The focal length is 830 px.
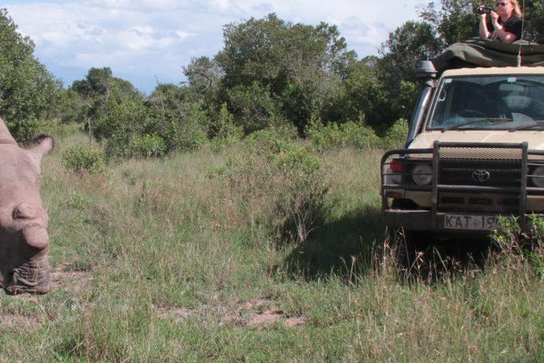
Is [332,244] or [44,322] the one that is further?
[332,244]

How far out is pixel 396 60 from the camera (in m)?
28.7

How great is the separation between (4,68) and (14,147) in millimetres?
18457

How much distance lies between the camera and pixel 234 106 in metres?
28.4

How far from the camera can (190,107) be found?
2126 cm

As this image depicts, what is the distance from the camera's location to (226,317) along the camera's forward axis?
7317 mm

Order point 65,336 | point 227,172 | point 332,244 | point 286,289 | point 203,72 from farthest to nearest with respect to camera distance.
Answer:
1. point 203,72
2. point 227,172
3. point 332,244
4. point 286,289
5. point 65,336

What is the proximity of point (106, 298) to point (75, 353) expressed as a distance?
1.42 metres

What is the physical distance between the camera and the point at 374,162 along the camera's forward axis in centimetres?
1657

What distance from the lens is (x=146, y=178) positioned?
1406 centimetres

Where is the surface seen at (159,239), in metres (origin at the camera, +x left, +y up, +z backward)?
(1.34, -0.69, -9.84)

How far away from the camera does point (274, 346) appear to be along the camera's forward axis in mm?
6498

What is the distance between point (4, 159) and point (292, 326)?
276 centimetres

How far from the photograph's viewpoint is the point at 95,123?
74.2ft

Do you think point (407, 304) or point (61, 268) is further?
point (61, 268)

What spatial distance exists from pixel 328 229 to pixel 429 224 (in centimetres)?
266

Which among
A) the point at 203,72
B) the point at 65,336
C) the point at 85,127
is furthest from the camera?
the point at 203,72

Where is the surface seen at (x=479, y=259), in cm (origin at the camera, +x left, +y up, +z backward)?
(-222, -84, -928)

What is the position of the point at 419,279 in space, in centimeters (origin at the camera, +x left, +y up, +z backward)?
(-132, -89, -775)

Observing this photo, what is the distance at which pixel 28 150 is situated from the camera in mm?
6632

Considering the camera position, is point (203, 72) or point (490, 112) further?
point (203, 72)

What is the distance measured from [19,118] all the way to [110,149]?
5265 millimetres

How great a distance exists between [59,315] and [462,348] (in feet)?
10.9
